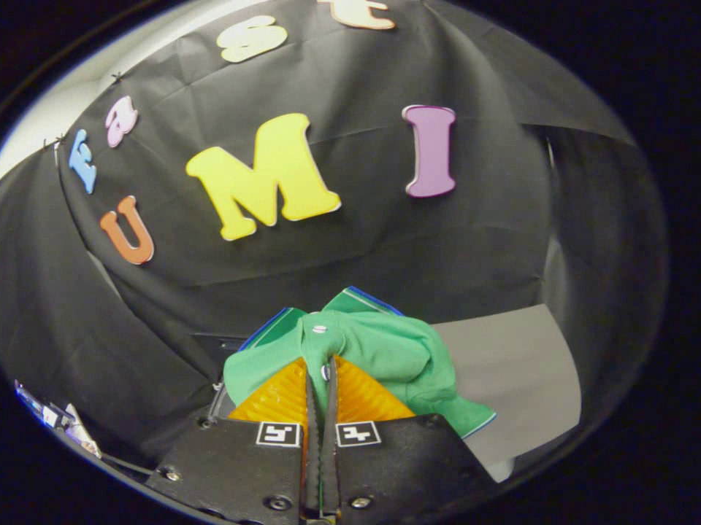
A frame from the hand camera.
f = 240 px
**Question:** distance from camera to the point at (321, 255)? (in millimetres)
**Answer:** From the viewpoint of this photo, the point at (321, 255) is 677 millimeters away.

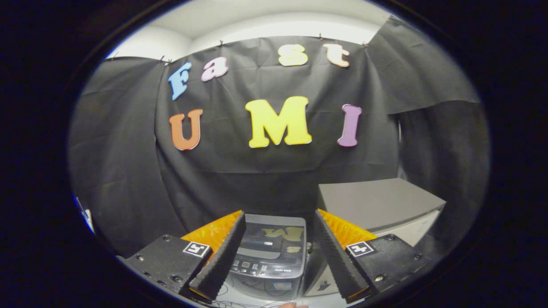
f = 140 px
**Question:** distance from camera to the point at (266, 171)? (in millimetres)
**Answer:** From the viewpoint of this photo, the point at (266, 171) is 772 millimeters away.

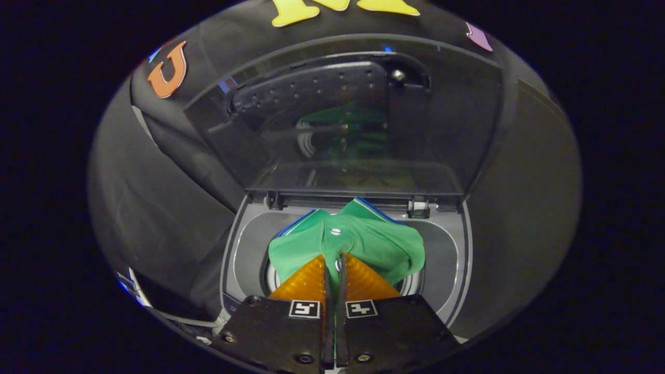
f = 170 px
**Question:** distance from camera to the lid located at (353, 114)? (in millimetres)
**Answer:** From the viewpoint of this photo, the lid located at (353, 114) is 141 millimeters away.

